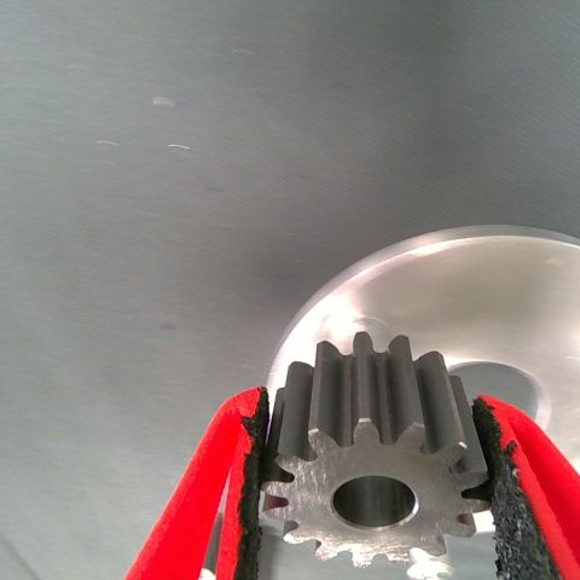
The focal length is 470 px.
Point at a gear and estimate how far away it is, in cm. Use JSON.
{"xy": [375, 450], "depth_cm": 7.6}
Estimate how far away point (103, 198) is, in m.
0.126
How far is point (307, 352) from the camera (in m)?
0.143
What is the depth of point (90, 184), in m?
0.123
